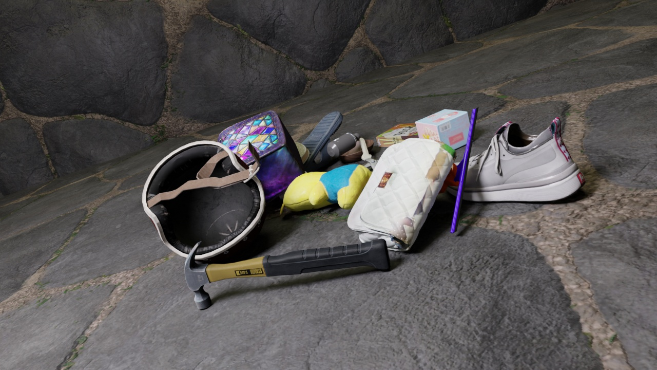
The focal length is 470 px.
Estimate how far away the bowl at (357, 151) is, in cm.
131.5
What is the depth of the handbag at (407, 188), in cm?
79.3
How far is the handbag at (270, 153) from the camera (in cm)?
114.5
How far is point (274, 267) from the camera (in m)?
0.729
